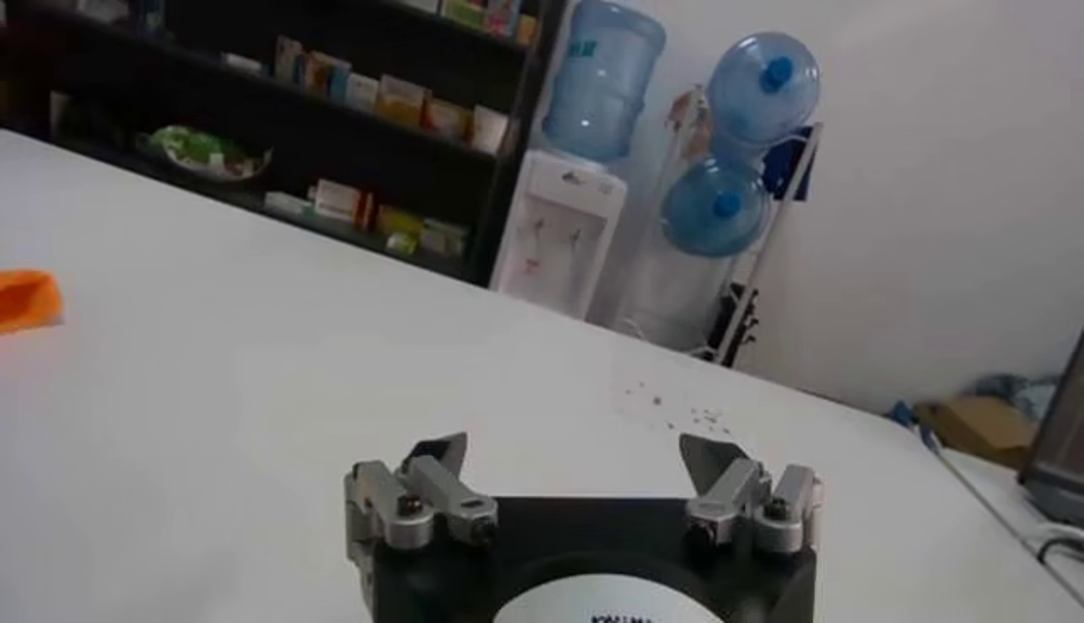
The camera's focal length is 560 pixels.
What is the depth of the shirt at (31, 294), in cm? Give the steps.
True size ≈ 3.7 cm
Edge pixels: (31, 270), (31, 327)
Apparent size = 327 - 270 = 57 px
Depth = focal length × true size / apparent size = 560 × 3.7 / 57 = 36.4 cm
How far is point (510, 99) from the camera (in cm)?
178.9
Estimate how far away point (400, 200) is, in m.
1.918
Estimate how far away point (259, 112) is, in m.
1.876
